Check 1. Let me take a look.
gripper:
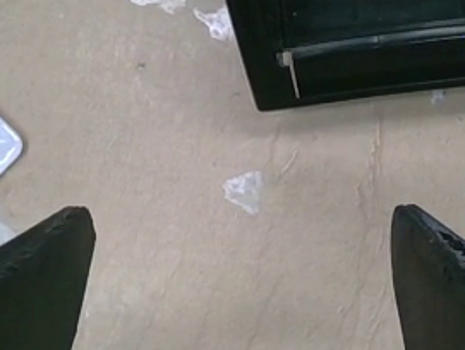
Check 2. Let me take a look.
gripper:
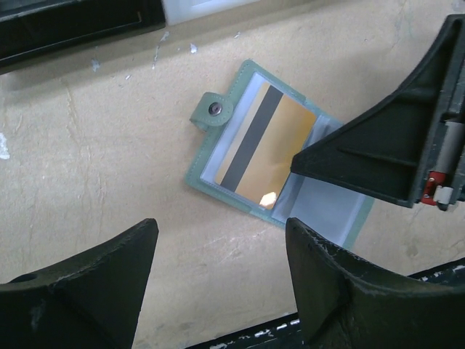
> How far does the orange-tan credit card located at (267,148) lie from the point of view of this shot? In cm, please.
Around 23.2 cm.
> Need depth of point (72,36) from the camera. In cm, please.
Around 16.4 cm.
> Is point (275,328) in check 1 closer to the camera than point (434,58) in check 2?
No.
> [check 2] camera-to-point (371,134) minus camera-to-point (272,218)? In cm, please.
Around -5.7 cm.
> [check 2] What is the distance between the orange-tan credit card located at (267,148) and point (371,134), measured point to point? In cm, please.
Around 8.1 cm.
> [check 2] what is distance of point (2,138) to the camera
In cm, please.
Around 18.8 cm.
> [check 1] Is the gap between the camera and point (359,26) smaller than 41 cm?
Yes.
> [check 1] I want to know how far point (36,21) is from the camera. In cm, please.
Around 27.8 cm.
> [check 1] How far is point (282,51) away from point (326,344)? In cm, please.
Around 12.5 cm.
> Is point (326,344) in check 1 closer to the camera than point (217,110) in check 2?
No.
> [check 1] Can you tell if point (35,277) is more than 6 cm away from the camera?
Yes.
